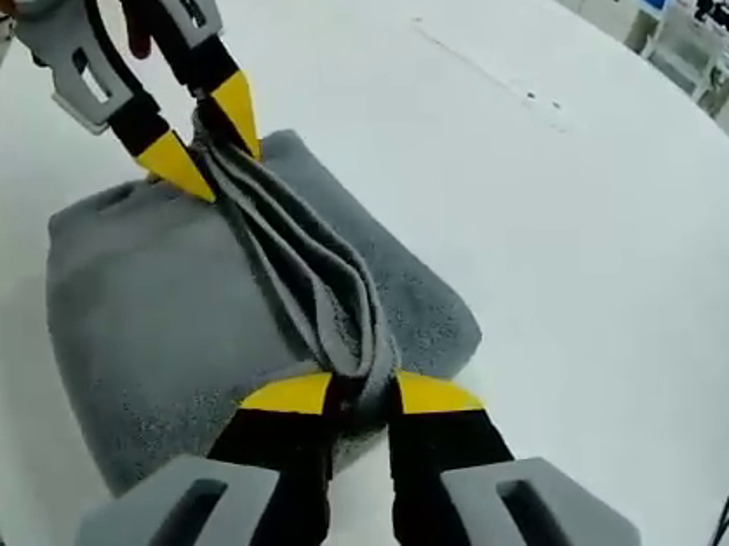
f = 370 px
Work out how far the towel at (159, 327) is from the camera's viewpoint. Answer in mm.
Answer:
Close to 141mm.
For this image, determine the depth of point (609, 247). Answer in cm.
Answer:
Depth: 25.6cm.
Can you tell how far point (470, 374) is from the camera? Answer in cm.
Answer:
It's 19.6cm away.
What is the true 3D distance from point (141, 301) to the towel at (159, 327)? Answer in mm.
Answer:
I'd say 16mm.
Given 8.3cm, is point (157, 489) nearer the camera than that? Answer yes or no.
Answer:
Yes
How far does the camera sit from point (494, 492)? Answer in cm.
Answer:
It's roughly 5.7cm from the lens.
